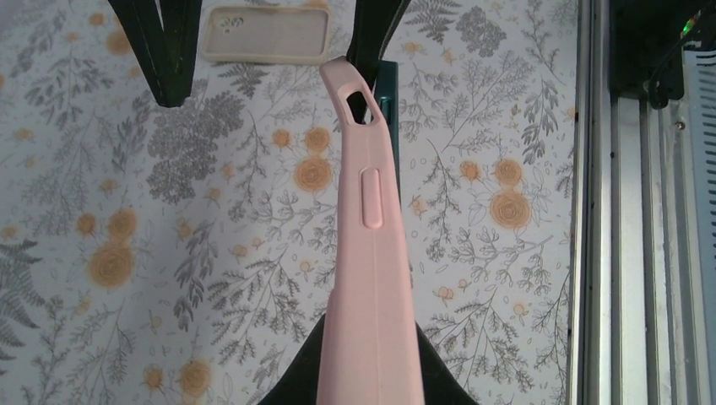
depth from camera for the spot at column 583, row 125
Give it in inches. 15.3 inches.
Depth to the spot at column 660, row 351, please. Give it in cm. 31.6 centimeters.
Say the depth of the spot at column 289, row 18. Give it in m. 0.448 meters.
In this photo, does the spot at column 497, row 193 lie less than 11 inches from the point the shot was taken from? No.
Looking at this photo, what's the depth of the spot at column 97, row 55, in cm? 44.3 centimeters.
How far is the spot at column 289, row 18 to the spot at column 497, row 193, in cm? 32.4 centimeters.
